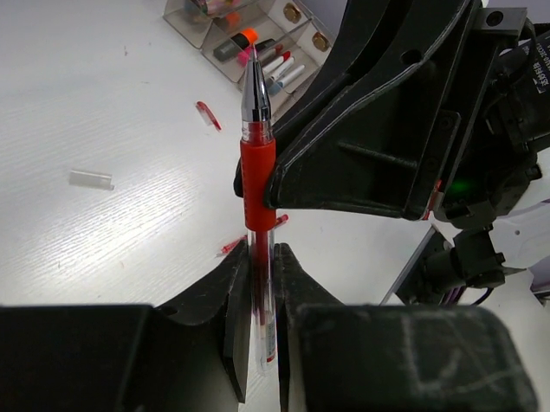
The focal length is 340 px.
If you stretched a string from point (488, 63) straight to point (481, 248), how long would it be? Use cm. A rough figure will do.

40

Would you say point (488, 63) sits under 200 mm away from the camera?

yep

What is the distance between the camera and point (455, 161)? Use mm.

155

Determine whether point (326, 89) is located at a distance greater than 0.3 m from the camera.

nope

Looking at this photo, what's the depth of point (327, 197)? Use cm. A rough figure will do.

13

